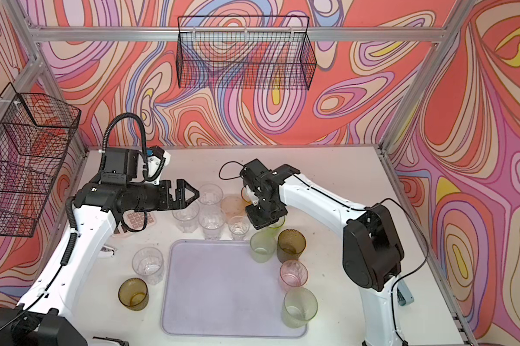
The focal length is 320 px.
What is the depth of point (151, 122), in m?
1.18
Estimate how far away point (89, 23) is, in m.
0.90
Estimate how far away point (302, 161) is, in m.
1.19
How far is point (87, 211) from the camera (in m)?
0.53
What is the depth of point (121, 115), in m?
0.61
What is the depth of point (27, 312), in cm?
41.1
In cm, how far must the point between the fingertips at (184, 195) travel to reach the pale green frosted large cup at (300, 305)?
42.2
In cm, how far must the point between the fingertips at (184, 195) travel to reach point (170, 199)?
10.1
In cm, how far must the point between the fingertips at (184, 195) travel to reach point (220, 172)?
11.2
